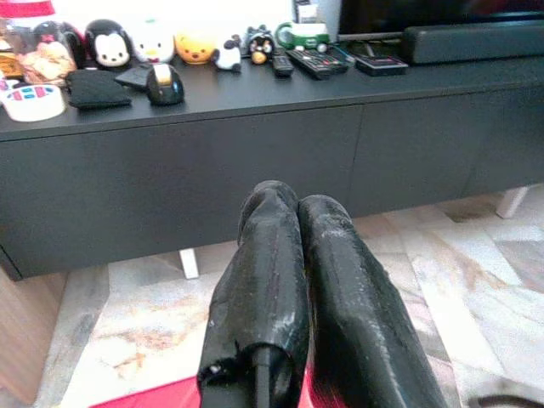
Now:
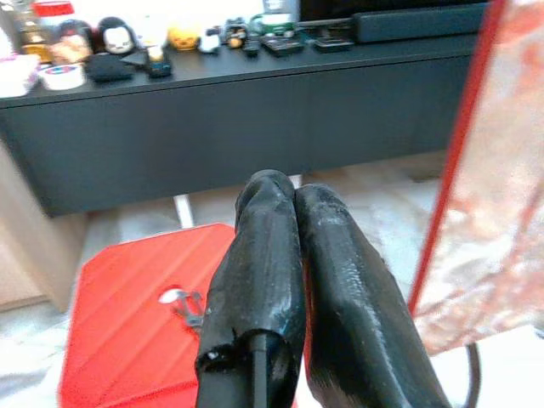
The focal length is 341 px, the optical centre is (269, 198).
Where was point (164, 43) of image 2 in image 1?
[171, 55]
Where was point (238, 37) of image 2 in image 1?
[264, 51]
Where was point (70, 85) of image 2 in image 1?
[46, 114]
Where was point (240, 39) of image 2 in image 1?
[265, 53]
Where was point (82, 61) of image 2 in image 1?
[63, 79]
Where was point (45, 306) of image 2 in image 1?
[5, 394]
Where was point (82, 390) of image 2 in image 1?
out of view
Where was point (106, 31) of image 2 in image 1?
[96, 37]
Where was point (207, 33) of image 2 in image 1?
[226, 45]
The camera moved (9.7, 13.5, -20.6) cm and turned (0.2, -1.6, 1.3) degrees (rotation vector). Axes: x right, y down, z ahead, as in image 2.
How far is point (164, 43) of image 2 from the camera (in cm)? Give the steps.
In image 1: (171, 55)
Lens distortion: small
Corrected for the turn = (171, 55) rotated by (-0.2, 1.6, -1.3) degrees = (178, 60)
Parallax in y = 60 - 43 = 17 px
Pixels from centre = 60 - 198 = -138 px
Depth = (focal length * move down - pixels from centre * move ahead) / parallax = (341 * 13.5 - (-138) * (-20.6)) / 17 = (4603.5 - 2842.8) / 17 = 1760.7 / 17 = 103.6 cm
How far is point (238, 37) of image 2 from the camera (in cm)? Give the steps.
In image 1: (264, 51)
Lens distortion: small
Corrected for the turn = (264, 51) rotated by (-0.2, 1.6, -1.3) degrees = (270, 52)
Parallax in x = 270 - 238 = 32 px
Pixels from centre = 270 - 269 = 1 px
Depth = (focal length * move right - pixels from centre * move ahead) / parallax = (341 * 9.7 - 1 * (-20.6)) / 32 = (3307.7 - (-20.6)) / 32 = 3328.3 / 32 = 104.0 cm
